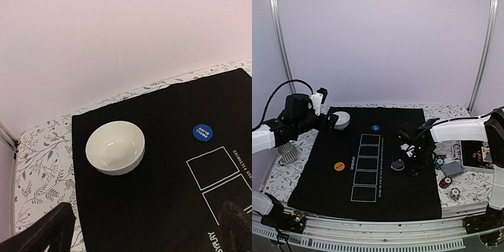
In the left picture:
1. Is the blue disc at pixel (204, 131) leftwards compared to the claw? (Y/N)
N.
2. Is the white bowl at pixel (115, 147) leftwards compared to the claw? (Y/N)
Y.
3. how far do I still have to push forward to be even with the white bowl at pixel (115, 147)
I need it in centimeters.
About 26.4 centimeters.
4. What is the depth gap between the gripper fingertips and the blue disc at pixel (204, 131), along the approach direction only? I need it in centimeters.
About 29.6 centimeters.
